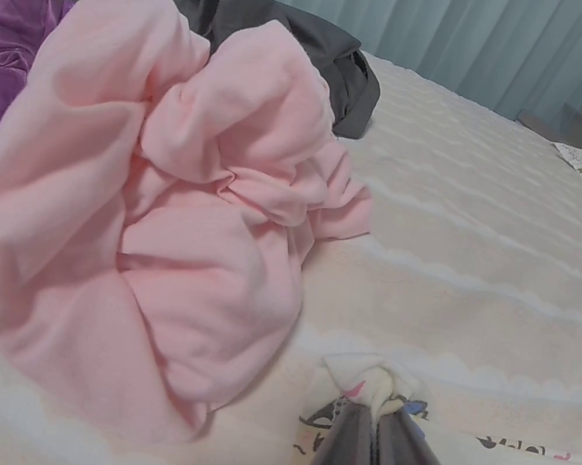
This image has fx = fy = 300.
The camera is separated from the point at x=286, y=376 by 4.8 inches.
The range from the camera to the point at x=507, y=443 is 3.9 inches.
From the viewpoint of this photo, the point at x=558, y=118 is 40.5 inches away.
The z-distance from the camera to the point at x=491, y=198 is 11.9 inches.
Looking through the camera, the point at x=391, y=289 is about 6.6 inches away.
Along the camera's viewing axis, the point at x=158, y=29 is 3.6 inches out.
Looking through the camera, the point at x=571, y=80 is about 35.5 inches away.
